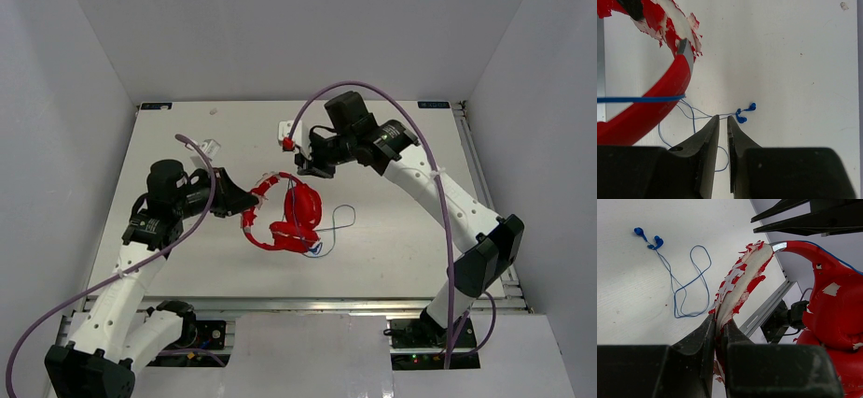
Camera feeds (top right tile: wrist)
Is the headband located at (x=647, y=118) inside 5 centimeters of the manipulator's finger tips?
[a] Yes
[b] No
b
